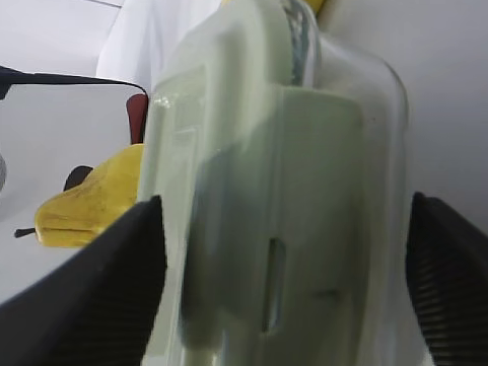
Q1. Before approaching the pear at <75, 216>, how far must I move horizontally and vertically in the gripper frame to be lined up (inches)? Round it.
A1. left 5 inches, down 4 inches

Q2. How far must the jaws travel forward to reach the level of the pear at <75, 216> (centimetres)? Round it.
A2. roughly 14 centimetres

